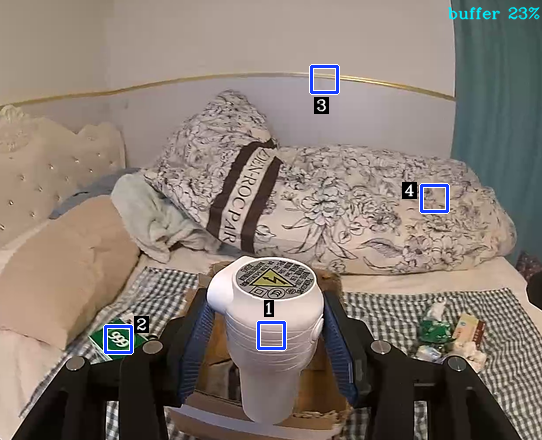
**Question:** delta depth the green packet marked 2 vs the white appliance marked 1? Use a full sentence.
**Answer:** The depth of the green packet marked 2 minus the depth of the white appliance marked 1 comes out to 27.8 cm.

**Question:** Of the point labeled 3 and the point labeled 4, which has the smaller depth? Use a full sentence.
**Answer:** Between the point labeled 3 and the point labeled 4, the lens is nearest to the point labeled 4.

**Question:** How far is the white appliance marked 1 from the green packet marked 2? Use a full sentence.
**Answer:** The real-world distance between the white appliance marked 1 and the green packet marked 2 is approximately 41.0 cm.

